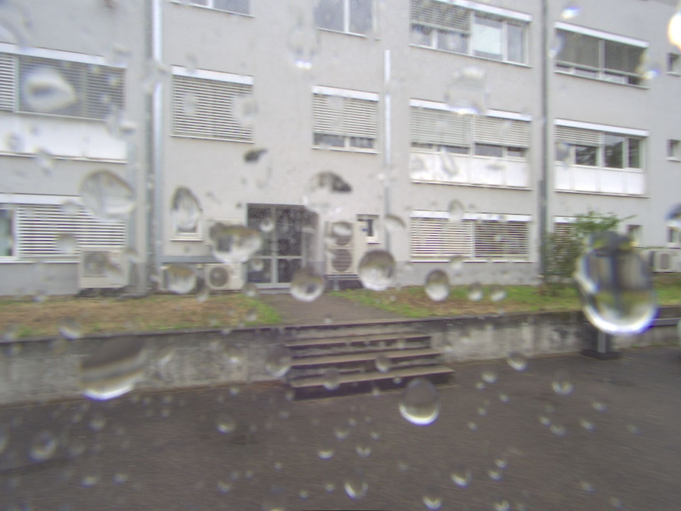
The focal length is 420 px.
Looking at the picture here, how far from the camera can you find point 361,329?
5.54 metres

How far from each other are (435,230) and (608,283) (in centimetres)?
620

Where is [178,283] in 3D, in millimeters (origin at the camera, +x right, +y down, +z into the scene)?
(-3719, 619, 9613)

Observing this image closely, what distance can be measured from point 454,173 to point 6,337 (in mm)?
11153

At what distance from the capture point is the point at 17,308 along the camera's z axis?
7138 mm

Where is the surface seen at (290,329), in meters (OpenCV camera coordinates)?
(-0.62, 0.89, 5.21)

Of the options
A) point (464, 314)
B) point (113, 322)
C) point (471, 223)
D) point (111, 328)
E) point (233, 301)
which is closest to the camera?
point (111, 328)

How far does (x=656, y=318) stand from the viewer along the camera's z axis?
726 centimetres

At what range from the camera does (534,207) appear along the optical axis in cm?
1326

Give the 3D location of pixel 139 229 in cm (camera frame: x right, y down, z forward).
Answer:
(-465, -58, 974)

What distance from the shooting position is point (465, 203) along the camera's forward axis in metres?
12.5

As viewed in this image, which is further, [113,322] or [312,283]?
[312,283]

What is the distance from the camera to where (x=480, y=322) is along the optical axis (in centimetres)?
612

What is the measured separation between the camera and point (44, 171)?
9195mm

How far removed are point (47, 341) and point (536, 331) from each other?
256 inches

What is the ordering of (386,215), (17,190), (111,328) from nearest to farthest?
(111,328) → (17,190) → (386,215)

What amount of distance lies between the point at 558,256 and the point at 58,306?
31.5 feet

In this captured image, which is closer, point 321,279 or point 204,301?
point 204,301

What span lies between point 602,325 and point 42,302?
9727mm

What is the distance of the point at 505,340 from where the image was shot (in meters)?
6.26

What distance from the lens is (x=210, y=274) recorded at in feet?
32.0

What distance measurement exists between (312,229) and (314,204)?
1.02 metres

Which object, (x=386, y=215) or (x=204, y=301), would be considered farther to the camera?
(x=386, y=215)
